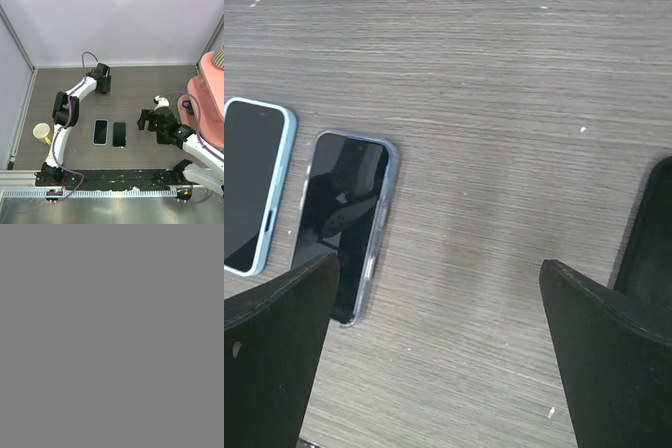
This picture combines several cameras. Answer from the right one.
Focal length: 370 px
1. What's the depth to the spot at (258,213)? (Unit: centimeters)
roughly 31.0 centimeters
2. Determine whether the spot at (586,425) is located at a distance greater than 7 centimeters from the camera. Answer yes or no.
yes
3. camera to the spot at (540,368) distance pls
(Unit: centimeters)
roughly 25.3 centimeters
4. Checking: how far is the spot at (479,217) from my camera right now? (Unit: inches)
roughly 10.4 inches
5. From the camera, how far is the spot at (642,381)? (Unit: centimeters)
roughly 7.4 centimeters
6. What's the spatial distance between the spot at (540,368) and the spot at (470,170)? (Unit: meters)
roughly 0.147 meters
